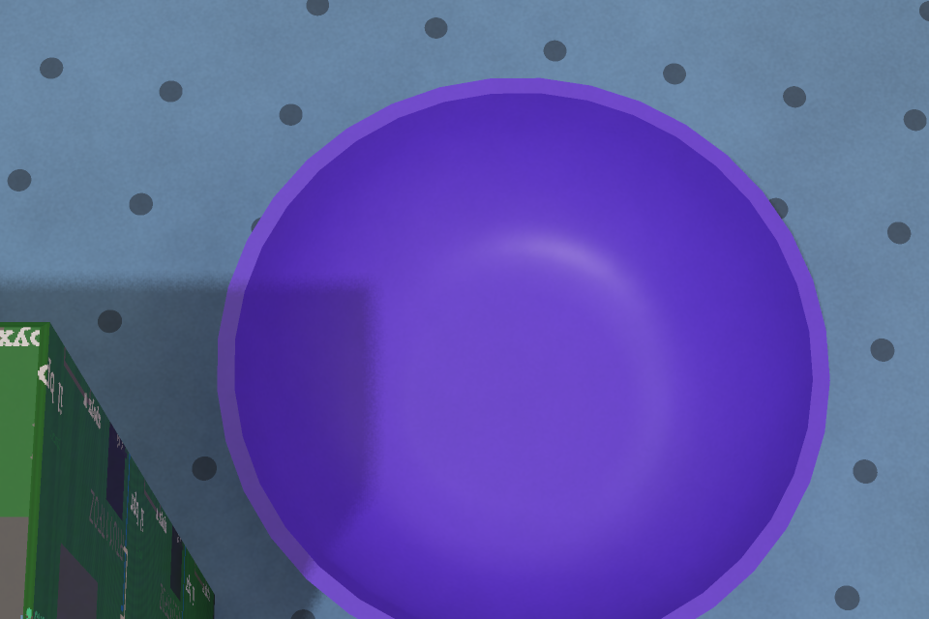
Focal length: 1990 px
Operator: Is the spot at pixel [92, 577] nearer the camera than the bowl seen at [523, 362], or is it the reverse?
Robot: The spot at pixel [92, 577]
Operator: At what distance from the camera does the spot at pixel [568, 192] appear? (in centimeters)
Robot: 37.7 centimetres
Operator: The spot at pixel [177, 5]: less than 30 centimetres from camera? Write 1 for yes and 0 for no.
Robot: 0
